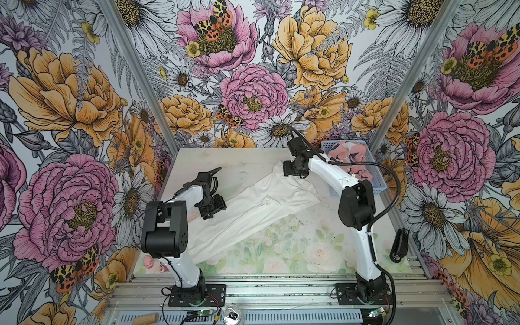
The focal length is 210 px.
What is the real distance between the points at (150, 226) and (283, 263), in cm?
54.3
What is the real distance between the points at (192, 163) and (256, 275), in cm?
69.3
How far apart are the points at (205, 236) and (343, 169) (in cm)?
74.8
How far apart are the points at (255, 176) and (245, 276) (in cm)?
48.8
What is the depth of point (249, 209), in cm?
96.4
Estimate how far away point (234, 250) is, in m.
0.86
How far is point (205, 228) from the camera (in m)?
0.92
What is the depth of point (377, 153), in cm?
123.8
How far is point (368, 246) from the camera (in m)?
0.62
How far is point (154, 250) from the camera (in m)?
0.49
